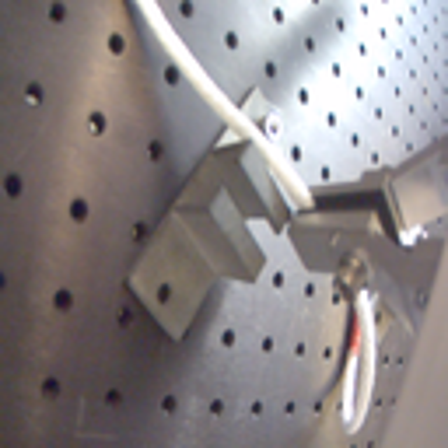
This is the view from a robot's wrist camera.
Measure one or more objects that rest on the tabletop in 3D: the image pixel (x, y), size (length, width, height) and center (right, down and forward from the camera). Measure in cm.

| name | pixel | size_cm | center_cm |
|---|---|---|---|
| gray metal bracket | [204, 236] | [6.5, 3.0, 2.9] | [-0.3, 0.3, 14.3] |

